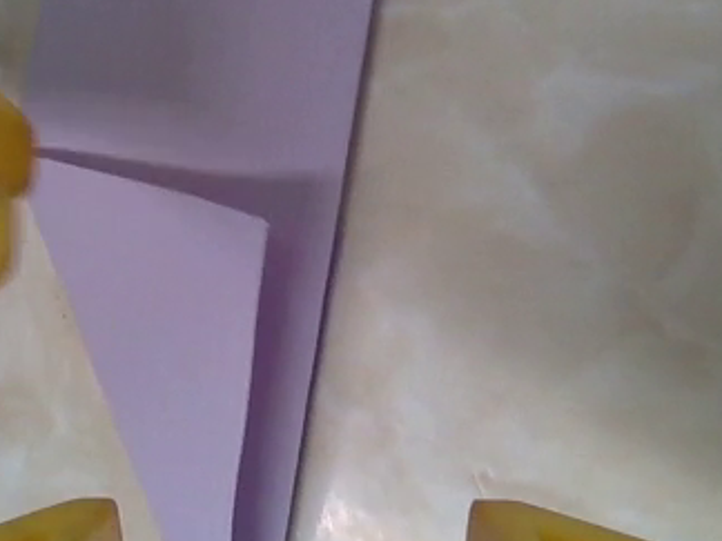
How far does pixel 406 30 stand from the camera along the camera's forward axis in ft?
0.51

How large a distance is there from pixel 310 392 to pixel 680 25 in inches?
3.48

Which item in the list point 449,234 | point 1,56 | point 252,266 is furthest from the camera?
point 1,56

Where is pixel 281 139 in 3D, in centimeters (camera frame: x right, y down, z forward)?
(-1.6, -2.6, 16.8)

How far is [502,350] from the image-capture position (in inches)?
5.72

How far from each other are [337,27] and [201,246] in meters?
0.05

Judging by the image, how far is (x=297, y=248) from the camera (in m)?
0.17

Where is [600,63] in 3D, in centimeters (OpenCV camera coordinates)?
(3.7, -3.2, 13.7)

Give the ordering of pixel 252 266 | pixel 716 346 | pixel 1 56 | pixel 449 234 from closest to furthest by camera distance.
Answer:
pixel 716 346
pixel 449 234
pixel 252 266
pixel 1 56

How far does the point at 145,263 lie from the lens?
187 millimetres

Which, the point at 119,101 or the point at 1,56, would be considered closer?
the point at 119,101

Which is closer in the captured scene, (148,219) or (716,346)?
(716,346)

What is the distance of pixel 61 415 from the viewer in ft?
0.66

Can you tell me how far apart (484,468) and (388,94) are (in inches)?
2.59

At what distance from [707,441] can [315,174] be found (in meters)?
0.08

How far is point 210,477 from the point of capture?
177 mm

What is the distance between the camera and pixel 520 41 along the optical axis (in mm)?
143

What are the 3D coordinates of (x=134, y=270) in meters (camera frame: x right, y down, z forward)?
(-0.050, 0.000, 0.189)

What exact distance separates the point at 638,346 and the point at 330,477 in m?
0.06

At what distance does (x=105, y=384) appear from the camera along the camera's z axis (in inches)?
7.60

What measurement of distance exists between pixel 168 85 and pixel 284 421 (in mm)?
75

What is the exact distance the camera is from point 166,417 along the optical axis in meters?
0.18
